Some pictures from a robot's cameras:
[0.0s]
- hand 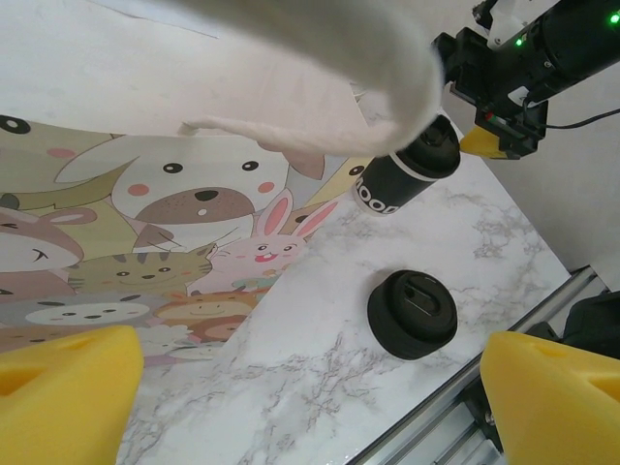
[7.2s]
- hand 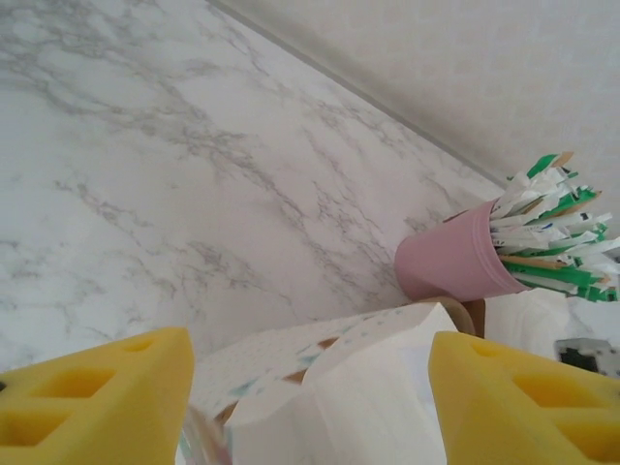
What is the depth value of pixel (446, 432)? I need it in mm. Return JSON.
{"answer_mm": 85}
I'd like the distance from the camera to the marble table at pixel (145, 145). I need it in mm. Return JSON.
{"answer_mm": 419}
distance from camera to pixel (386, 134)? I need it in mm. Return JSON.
{"answer_mm": 599}
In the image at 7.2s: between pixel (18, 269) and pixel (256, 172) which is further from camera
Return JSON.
{"answer": "pixel (256, 172)"}
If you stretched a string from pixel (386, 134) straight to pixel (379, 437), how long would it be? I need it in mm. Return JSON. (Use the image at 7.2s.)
{"answer_mm": 515}
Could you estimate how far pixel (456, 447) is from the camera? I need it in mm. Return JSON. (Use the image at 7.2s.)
{"answer_mm": 79}
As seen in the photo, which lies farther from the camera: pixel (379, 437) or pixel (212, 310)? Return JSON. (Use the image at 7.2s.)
{"answer": "pixel (212, 310)"}
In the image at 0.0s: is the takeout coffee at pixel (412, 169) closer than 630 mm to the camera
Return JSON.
{"answer": true}
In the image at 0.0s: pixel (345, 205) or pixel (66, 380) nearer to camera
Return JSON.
{"answer": "pixel (66, 380)"}
